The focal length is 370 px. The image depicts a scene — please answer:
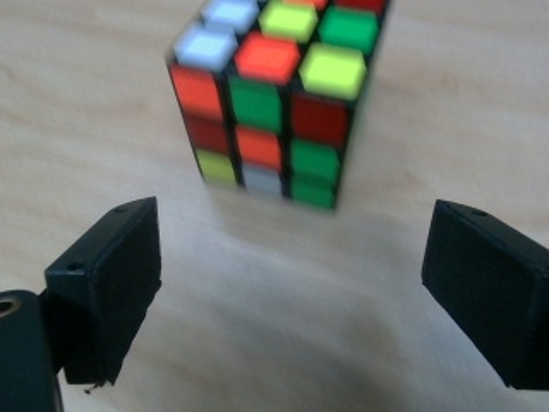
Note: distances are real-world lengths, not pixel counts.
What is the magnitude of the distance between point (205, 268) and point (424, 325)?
74mm

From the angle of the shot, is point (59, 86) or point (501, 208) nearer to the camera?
point (501, 208)

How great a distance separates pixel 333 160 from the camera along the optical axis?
0.116 metres

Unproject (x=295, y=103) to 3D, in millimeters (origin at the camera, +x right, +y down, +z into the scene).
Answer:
(6, -28, 102)

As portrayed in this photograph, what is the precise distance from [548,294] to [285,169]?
79 millimetres

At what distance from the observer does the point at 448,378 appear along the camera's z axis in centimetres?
11.1

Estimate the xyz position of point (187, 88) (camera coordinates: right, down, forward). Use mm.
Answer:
(-26, -35, 110)

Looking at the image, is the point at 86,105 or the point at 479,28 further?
the point at 479,28

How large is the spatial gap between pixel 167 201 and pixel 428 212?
10.0cm

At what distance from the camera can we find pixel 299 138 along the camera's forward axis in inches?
4.42

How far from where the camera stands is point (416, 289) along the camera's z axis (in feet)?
0.412

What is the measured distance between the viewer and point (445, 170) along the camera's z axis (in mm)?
151

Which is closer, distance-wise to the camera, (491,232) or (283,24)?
(491,232)

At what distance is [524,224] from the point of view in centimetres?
13.7

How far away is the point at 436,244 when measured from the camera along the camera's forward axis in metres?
0.097

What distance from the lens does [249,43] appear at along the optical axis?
107 mm

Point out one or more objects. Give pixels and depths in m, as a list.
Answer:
- cube (270, 110): 0.107 m

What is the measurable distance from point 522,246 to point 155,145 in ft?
0.451
